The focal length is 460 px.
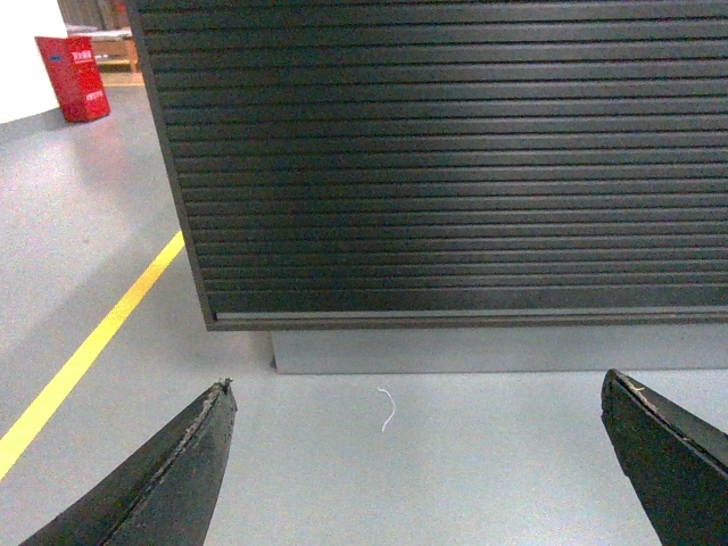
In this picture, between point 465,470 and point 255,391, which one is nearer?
point 465,470

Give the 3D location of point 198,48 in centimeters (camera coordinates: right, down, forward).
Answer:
(-23.0, -30.5, 58.7)

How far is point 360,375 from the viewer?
92.6cm

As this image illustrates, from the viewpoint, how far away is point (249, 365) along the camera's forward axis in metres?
0.960

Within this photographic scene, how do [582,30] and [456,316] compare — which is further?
[456,316]

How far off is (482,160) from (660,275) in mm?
370

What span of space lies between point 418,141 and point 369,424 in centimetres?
49.5

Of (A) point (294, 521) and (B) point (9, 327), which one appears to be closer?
(A) point (294, 521)

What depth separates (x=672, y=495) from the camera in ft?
0.261

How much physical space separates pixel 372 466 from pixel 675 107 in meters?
0.697

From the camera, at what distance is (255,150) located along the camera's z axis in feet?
2.137

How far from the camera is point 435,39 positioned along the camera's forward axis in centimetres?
58.0

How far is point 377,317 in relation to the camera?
801mm

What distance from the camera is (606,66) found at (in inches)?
23.44

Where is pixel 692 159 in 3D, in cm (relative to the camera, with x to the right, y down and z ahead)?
(46.0, -17.7, 65.4)

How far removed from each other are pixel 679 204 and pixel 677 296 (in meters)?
0.172

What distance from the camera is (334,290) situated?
2.514ft

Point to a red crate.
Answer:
[79,76]
